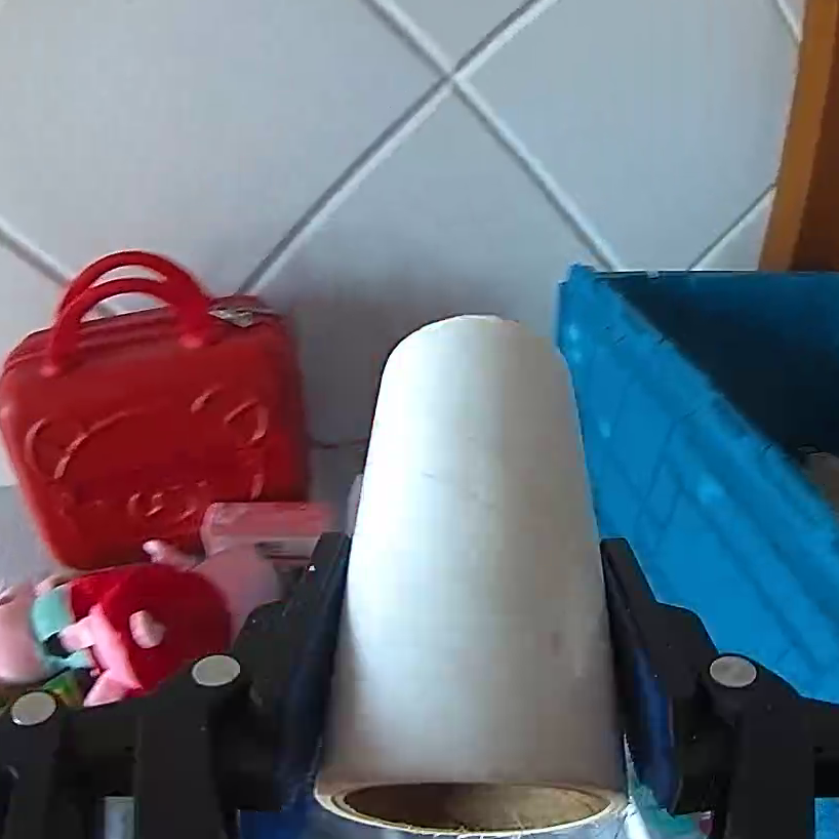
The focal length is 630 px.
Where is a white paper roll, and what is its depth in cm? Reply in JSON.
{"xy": [472, 717], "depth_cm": 7.2}
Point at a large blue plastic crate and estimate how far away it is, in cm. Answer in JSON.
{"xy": [757, 577], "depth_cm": 28.8}
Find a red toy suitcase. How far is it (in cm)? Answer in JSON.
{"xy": [130, 421], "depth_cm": 48.2}
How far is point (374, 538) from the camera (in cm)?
9.7
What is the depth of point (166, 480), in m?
0.521
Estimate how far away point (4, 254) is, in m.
0.518
